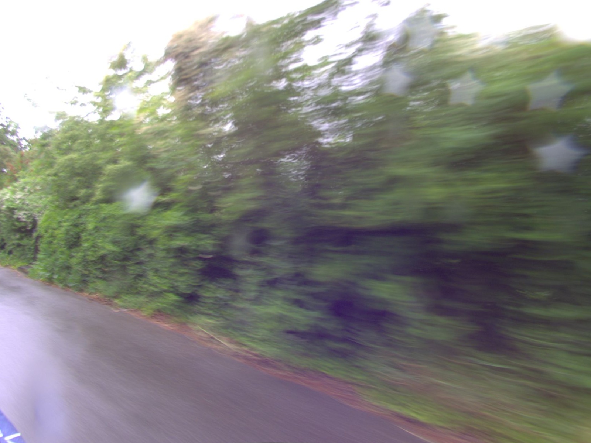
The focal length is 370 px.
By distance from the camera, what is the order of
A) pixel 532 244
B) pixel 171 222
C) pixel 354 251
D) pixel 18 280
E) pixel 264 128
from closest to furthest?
1. pixel 532 244
2. pixel 264 128
3. pixel 354 251
4. pixel 171 222
5. pixel 18 280

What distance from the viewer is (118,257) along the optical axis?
6666 mm

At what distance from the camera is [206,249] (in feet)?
16.5

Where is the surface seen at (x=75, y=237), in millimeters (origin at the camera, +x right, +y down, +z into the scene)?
(-5078, 364, 8252)

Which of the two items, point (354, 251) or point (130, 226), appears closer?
point (354, 251)

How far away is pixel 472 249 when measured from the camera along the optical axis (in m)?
3.00

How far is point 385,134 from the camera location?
2.61m

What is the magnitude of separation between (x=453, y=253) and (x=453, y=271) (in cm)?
24

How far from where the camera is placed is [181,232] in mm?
5571

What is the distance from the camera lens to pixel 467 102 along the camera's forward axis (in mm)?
2824

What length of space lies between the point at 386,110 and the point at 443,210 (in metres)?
0.87

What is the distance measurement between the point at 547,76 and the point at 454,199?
809 millimetres

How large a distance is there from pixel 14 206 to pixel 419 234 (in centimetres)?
1337

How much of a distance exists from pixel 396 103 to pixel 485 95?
2.47ft

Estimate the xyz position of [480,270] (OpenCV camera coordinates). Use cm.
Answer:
(150, 39, 309)

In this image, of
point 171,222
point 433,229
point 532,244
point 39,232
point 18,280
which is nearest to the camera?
point 532,244

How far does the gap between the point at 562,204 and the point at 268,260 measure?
352 centimetres

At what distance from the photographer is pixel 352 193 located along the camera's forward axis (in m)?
3.39

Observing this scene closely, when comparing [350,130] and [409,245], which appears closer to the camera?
[350,130]

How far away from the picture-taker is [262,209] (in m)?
3.64

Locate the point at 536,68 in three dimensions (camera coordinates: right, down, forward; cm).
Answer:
(139, -86, 221)

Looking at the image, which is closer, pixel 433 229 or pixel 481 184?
pixel 481 184

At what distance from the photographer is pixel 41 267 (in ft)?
33.2
